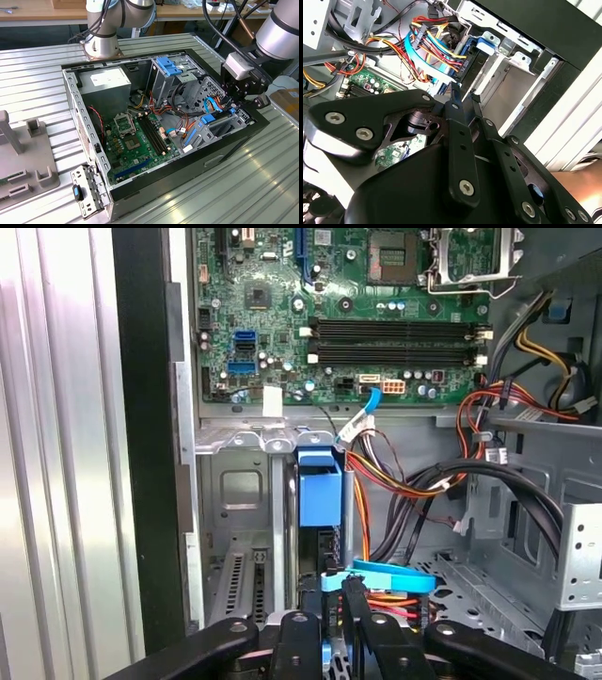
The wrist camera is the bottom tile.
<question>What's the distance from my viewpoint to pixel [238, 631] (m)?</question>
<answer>0.10 metres</answer>
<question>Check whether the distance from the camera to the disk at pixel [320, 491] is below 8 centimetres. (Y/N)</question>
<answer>N</answer>
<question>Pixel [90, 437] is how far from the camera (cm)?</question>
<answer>33 centimetres</answer>
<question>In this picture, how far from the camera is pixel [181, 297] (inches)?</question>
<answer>6 inches</answer>
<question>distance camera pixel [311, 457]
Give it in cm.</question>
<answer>18 centimetres</answer>
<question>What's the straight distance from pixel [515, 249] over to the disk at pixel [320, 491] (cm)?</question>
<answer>27 centimetres</answer>
